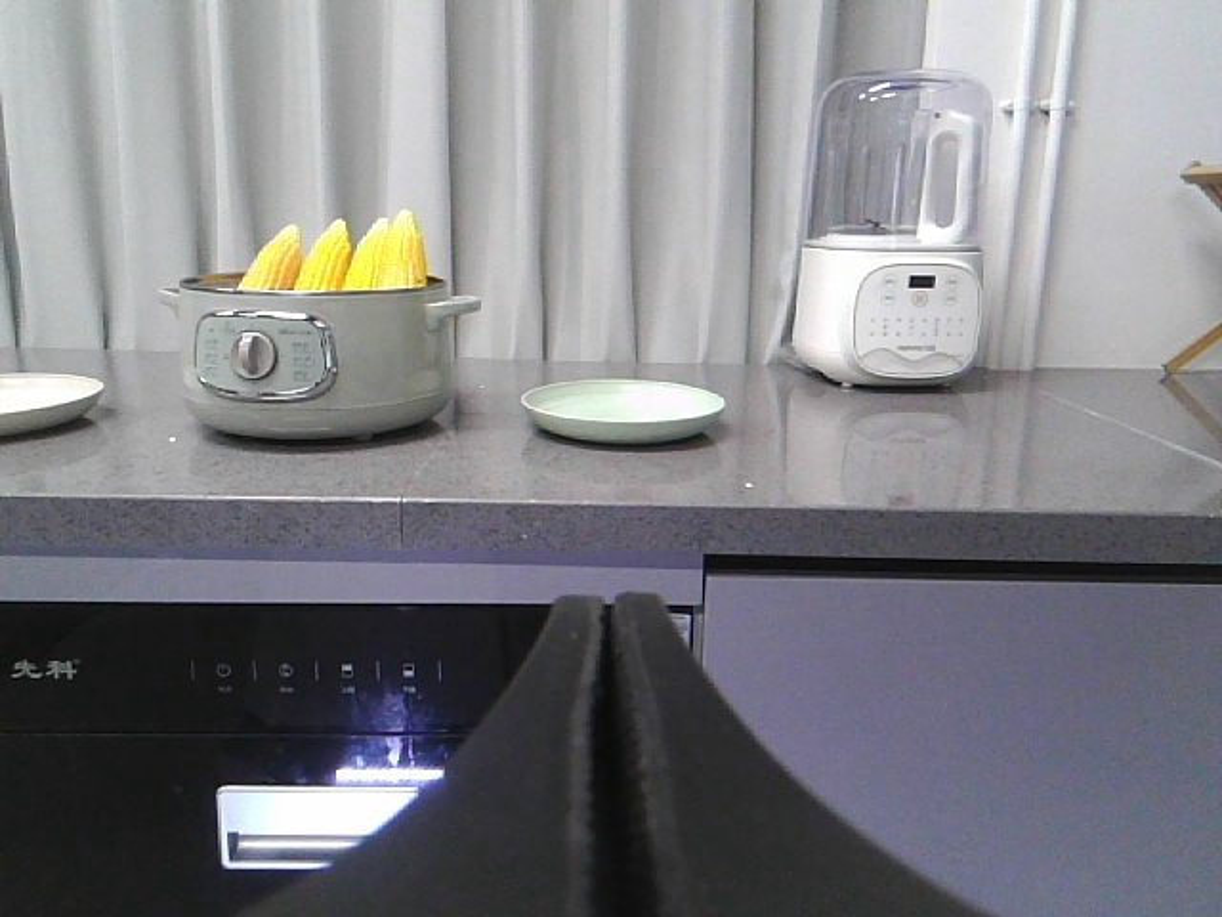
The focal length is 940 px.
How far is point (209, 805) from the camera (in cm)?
76.8
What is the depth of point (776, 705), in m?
0.76
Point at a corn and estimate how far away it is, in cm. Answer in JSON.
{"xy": [346, 255], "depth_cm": 97.0}
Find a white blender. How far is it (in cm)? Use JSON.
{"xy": [896, 237], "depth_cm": 112.8}
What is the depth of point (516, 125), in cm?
124.0
